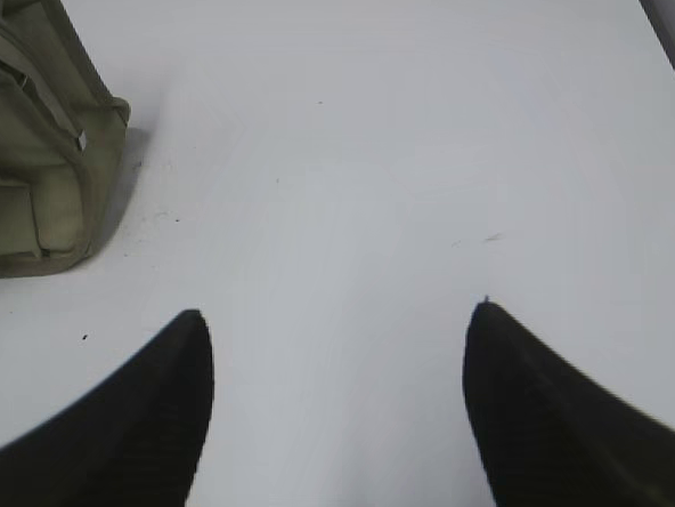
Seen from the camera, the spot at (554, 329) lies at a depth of 14.0 inches.
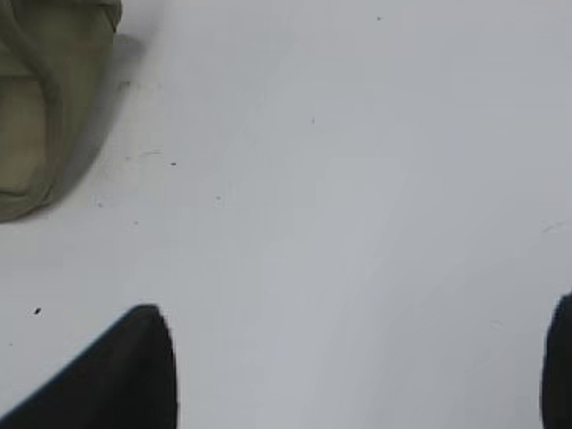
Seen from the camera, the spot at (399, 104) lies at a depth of 17.4 inches.
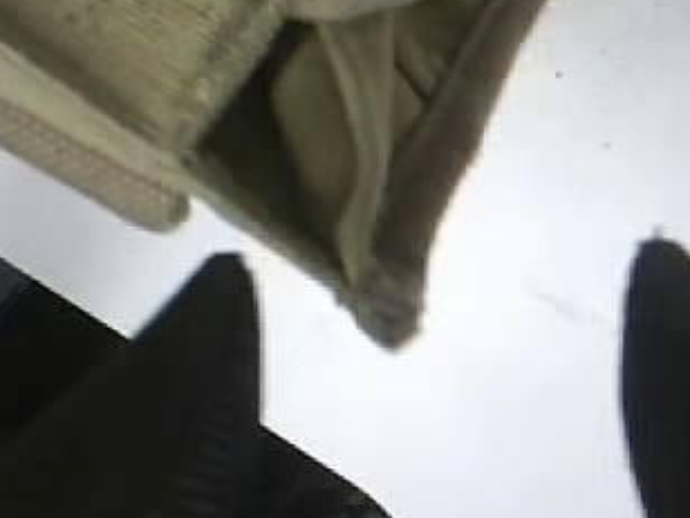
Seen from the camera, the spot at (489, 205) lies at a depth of 13.1 inches.
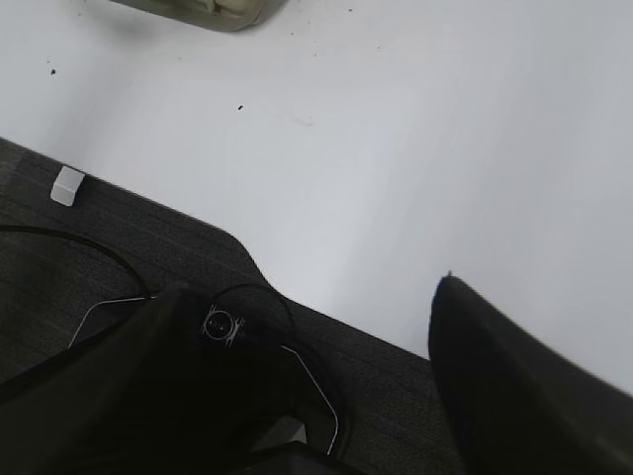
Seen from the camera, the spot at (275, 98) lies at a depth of 13.3 inches.
